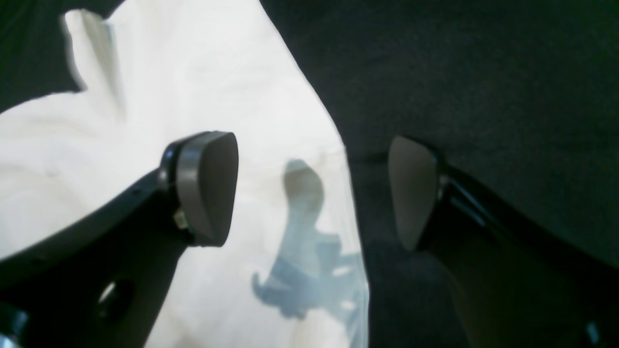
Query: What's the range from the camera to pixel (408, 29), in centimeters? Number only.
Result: 16.3
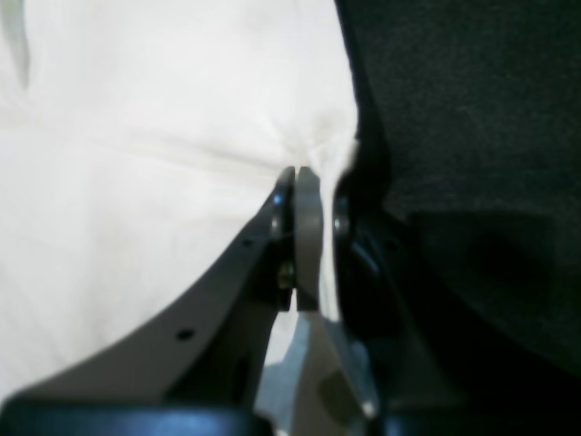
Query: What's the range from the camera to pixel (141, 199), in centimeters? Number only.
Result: 14.3
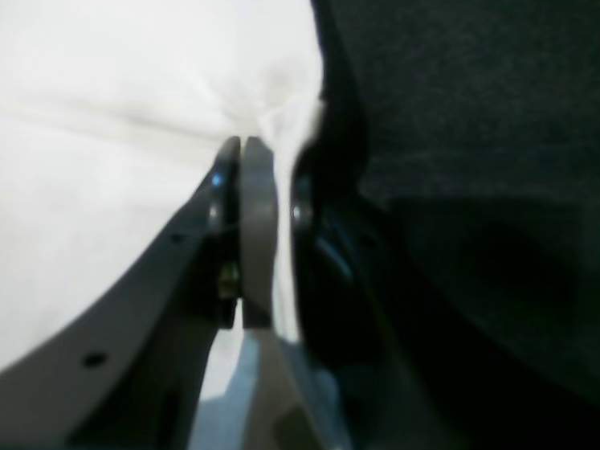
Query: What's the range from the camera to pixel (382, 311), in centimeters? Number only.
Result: 6.8
